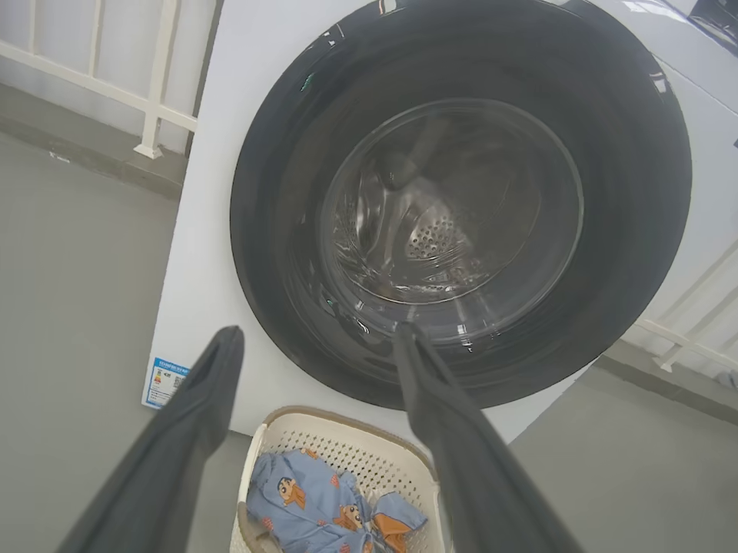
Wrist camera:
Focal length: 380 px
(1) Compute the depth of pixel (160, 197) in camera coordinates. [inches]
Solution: approx. 43.5 inches
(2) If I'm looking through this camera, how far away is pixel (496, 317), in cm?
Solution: approx. 51.5 centimeters
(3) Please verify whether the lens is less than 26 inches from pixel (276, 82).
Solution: yes
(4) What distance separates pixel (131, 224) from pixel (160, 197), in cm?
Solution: approx. 21.1 centimeters
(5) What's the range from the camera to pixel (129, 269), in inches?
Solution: approx. 31.2 inches
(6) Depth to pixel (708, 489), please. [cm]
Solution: approx. 116.1 centimeters
